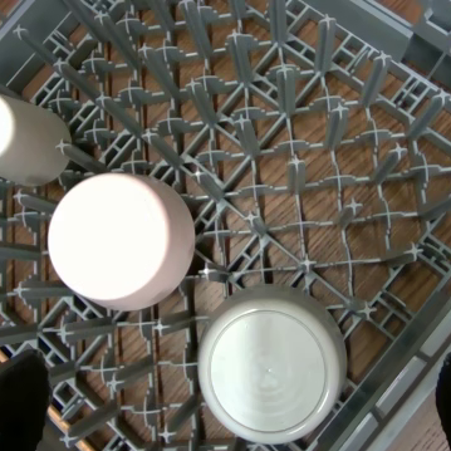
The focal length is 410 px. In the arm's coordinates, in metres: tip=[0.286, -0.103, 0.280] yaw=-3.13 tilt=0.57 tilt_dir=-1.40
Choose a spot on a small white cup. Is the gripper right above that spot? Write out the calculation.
Small white cup: pixel (3, 133)
Going straight down, the gripper lands at: (269, 312)
Error right in the image ≈ -0.202 m
Error up in the image ≈ 0.129 m
Image right, in the arm's axes = (cos(yaw), sin(yaw)) = (cos(-3.13), sin(-3.13)) = (-1.000, -0.012)
Image up, in the arm's axes = (-sin(yaw), cos(yaw)) = (0.012, -1.000)
Move = error right · image right + error up · image up = -0.202 · (-1.000, -0.012) + 0.129 · (0.012, -1.000) = (0.204, -0.127) m
New position = tip + move = (0.286, -0.103) + (0.204, -0.127) = (0.490, -0.230) m
Length of the move = √(0.204² + (-0.127)²) = 0.240 m
Lined up (within 0.02 m)? 0.240 ≥ 0.02, so no
